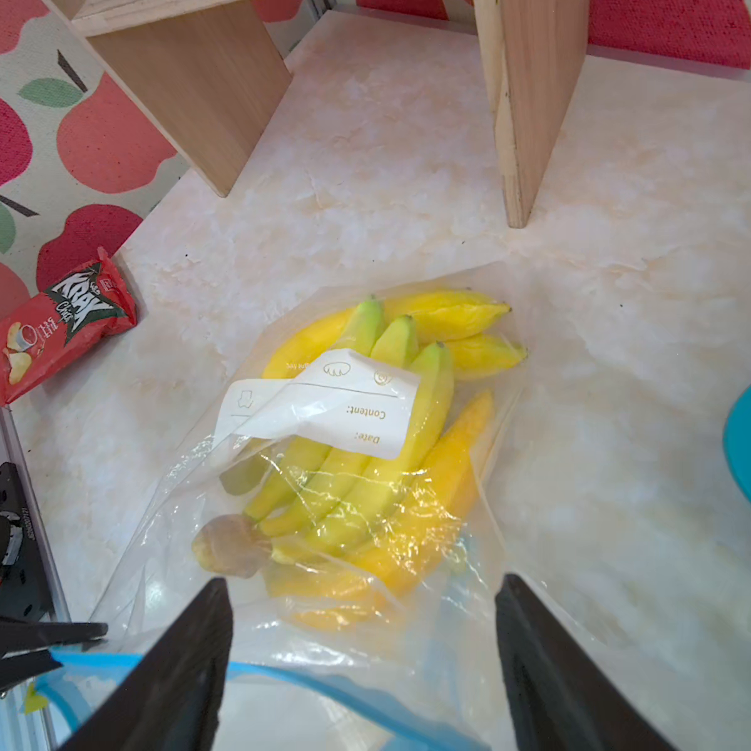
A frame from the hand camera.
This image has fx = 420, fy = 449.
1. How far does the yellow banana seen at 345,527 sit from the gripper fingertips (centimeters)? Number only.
15
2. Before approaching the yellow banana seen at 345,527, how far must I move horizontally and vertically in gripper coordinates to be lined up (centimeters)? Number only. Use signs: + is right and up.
(-1, -10)
